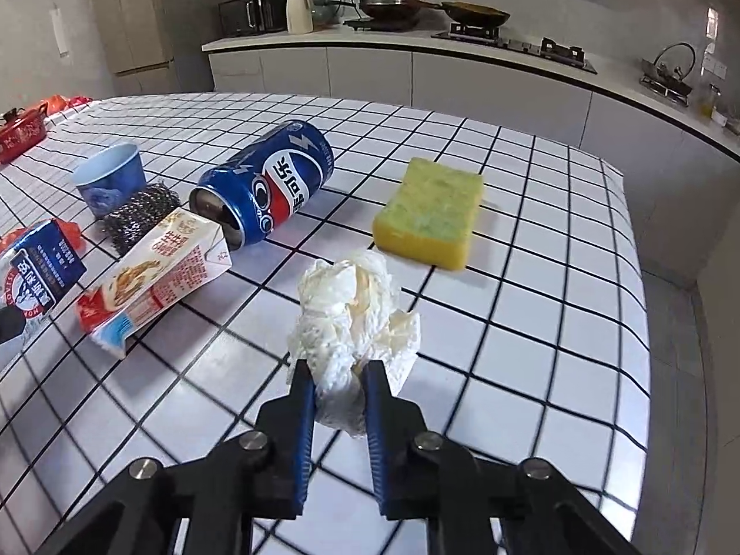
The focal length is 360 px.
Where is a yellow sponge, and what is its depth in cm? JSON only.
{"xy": [430, 211], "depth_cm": 23.5}
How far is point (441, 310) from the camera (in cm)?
20.4
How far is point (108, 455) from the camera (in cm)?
14.7
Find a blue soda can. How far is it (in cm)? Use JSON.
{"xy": [265, 187], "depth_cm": 22.8}
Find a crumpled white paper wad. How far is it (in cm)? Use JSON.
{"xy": [352, 313], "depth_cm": 12.6}
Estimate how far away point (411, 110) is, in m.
0.433
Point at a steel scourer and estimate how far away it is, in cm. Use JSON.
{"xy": [139, 219], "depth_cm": 24.1}
